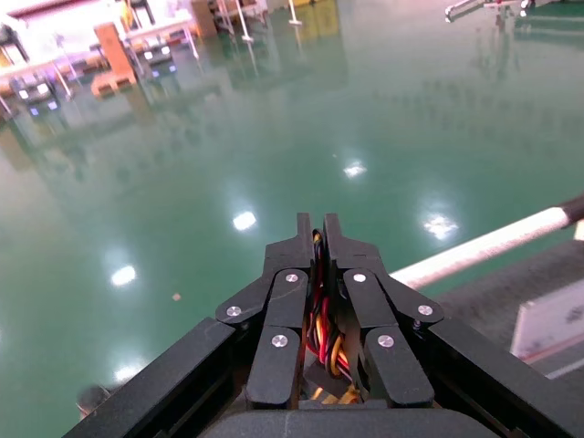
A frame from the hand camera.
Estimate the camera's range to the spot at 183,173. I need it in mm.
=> Roughly 2844 mm
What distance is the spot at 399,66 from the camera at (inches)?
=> Roughly 146.8 in
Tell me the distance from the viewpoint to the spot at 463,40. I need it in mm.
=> Roughly 3984 mm
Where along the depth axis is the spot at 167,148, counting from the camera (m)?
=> Roughly 3.266 m
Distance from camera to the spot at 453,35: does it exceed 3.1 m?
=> Yes
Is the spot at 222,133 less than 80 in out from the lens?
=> No
